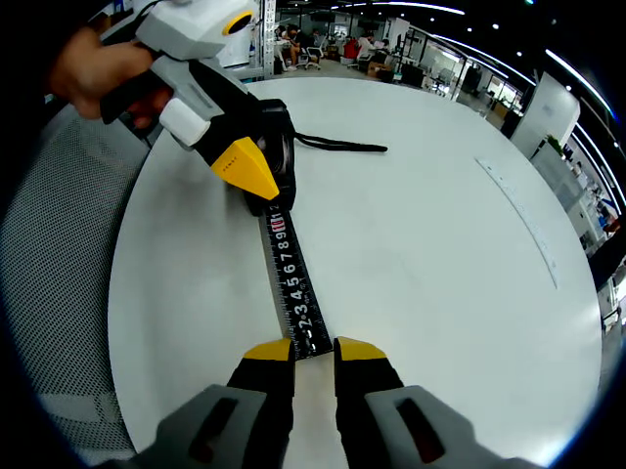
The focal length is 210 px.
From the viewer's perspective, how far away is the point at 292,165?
0.149 meters

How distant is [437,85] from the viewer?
3.186 m

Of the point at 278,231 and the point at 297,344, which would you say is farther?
the point at 278,231

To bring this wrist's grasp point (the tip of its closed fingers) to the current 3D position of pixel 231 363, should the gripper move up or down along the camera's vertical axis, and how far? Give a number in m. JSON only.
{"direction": "down", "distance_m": 0.018}

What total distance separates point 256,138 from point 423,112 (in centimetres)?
45.9

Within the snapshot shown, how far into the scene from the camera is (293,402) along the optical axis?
101mm

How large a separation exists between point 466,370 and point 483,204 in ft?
0.724

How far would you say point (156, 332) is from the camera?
111 millimetres

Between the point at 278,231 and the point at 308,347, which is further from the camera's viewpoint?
the point at 278,231

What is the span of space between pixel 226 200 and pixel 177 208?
0.056 metres

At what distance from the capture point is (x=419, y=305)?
14.0 centimetres

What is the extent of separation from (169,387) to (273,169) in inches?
7.13

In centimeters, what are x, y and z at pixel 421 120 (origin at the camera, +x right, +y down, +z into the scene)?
(22.2, -25.7, 34.1)

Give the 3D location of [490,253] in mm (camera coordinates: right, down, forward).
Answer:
(198, 13, 172)

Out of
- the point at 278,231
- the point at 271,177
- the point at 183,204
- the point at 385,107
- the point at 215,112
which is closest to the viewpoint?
the point at 215,112

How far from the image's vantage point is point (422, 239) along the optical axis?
174mm

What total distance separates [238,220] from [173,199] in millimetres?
89

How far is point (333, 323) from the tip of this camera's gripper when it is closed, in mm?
11

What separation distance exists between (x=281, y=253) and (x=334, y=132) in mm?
207

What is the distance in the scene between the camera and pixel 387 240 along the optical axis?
0.558 ft

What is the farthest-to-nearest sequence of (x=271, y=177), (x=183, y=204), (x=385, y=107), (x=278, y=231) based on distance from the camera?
1. (x=385, y=107)
2. (x=183, y=204)
3. (x=278, y=231)
4. (x=271, y=177)

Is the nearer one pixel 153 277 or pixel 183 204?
pixel 153 277

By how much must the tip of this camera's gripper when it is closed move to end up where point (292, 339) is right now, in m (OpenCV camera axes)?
(-0.017, -0.005, -0.016)

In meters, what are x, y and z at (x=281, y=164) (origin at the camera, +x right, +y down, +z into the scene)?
(-0.026, -0.057, 0.143)

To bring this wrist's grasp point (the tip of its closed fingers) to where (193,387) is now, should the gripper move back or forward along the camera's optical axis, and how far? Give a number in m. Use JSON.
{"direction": "back", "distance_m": 0.030}

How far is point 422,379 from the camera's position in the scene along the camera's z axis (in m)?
0.109

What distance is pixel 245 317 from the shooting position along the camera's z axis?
12.9cm
